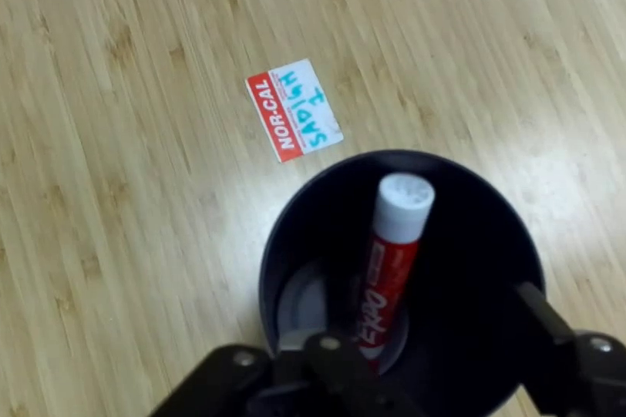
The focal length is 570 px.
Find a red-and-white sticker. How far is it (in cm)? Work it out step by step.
Location: (284, 88)
Opposite edges: (276, 68), (312, 151)
Apparent size = sqrt((312 - 276)**2 + (151 - 68)**2) = 90 px
True size ~ 5.0 cm
Depth = focal length * true size / apparent size = 570 * 5.0 / 90 = 31.7 cm
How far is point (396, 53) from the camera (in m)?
0.32
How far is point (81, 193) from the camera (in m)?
0.28
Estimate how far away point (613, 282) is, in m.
0.30
